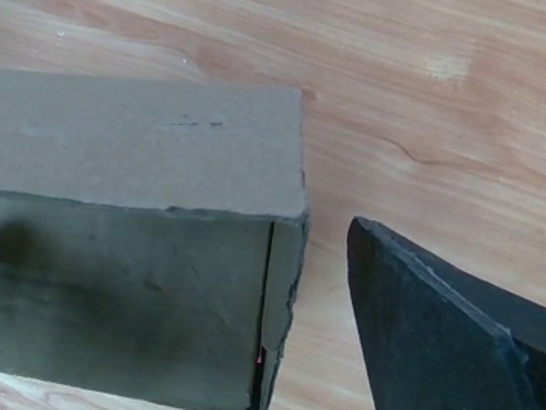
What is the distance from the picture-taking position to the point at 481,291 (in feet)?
0.352

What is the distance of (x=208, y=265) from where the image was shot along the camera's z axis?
131mm

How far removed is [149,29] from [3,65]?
81mm

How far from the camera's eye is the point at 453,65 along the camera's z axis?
0.324 metres

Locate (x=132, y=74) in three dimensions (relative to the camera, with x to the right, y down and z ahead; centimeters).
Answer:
(-7.3, -6.7, 32.8)

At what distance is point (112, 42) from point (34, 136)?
0.201 m

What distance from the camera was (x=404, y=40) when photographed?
12.82 inches

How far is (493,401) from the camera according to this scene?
8.9 cm

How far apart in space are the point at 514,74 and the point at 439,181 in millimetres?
61

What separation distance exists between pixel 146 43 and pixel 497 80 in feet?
0.560

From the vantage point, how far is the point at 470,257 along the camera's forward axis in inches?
12.62

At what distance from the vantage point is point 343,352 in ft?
1.050

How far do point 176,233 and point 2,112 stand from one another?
0.195ft

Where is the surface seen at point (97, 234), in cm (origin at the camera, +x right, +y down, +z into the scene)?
(-3.6, 0.6, 12.9)

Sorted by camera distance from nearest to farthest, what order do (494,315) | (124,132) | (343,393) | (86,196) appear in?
(494,315), (86,196), (124,132), (343,393)

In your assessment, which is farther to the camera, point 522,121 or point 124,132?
point 522,121

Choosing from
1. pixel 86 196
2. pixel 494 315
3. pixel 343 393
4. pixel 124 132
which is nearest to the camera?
pixel 494 315

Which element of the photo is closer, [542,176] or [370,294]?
[370,294]

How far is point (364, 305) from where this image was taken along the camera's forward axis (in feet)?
0.468

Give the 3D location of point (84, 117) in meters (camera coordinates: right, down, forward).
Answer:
(-0.045, -0.021, 0.152)

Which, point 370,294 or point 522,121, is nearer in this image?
point 370,294

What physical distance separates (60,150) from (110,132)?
1.3 centimetres

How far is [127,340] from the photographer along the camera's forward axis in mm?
143
